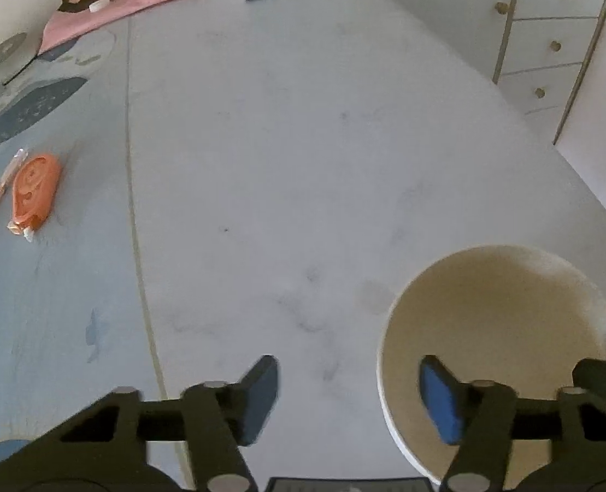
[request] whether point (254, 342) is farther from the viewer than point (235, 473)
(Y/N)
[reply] Y.
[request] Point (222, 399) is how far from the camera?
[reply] 102 mm.
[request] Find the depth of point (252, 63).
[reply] 366 mm.
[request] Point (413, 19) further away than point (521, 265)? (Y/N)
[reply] Y.
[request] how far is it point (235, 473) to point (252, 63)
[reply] 374 mm.
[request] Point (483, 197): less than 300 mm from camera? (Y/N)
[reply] Y.
